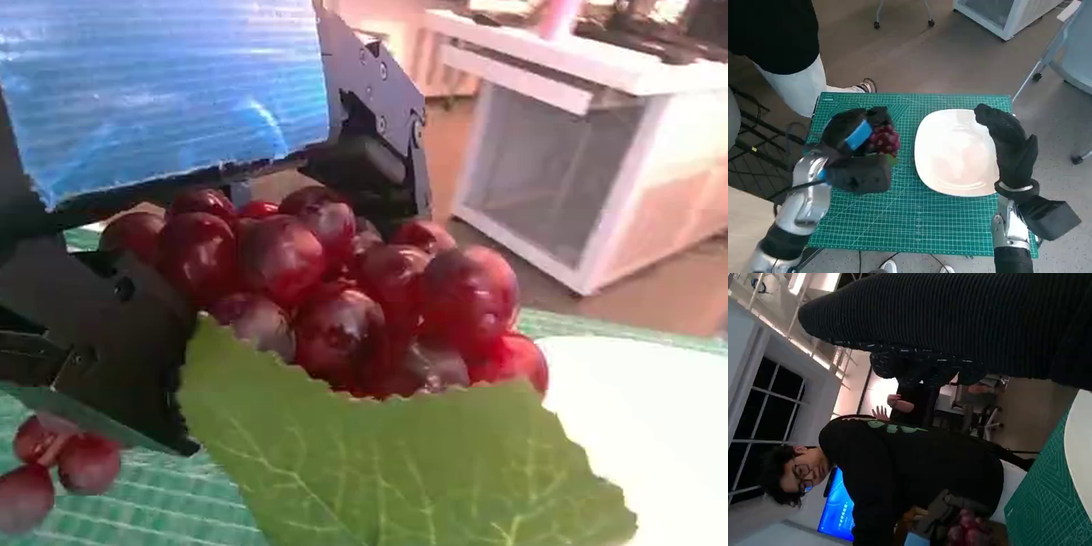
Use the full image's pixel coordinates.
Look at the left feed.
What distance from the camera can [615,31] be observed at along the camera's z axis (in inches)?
71.72

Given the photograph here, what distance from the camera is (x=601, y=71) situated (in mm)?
1493

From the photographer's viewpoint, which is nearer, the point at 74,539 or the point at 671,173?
the point at 74,539

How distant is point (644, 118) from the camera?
1653 mm

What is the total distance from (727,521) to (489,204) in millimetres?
2022

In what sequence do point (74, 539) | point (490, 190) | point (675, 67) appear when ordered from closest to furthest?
point (74, 539) → point (675, 67) → point (490, 190)

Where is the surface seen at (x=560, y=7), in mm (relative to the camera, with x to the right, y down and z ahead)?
(569, -771, 1546)

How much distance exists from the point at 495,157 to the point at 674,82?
0.71 m

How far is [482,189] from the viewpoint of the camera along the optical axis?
2.22 m

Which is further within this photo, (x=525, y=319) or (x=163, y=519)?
(x=525, y=319)

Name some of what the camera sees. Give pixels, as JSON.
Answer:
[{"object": "green leaf", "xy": [400, 476]}, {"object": "red grapes", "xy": [338, 299]}]

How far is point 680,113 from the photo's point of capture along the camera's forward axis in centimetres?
165.2

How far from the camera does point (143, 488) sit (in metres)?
0.24

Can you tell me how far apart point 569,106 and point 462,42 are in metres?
0.55

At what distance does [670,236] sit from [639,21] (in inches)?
32.68

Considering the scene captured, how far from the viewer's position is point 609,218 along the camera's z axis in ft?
5.99

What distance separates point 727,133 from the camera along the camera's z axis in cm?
196.7

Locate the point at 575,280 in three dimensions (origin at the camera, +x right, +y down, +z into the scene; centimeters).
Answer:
(76.7, 2.6, 197.6)
